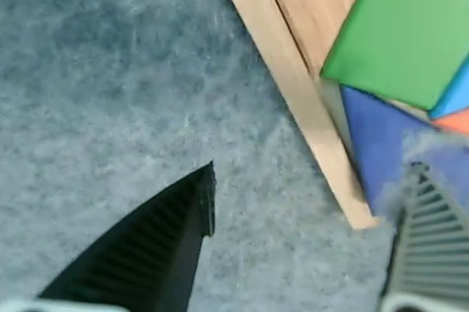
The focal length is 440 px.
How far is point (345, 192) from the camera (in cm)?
15.1
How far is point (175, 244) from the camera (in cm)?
10.0
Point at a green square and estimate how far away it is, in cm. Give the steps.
Position in the image: (406, 29)
Opposite edges: (350, 13), (465, 59)
Apparent size = sqrt((465 - 350)**2 + (59 - 13)**2) = 124 px
Real size ~ 3.4 cm
Depth = focal length * real size / apparent size = 440 * 3.4 / 124 = 12.1 cm
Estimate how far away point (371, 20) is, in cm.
11.7
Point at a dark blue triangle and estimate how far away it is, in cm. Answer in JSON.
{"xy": [381, 144], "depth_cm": 13.1}
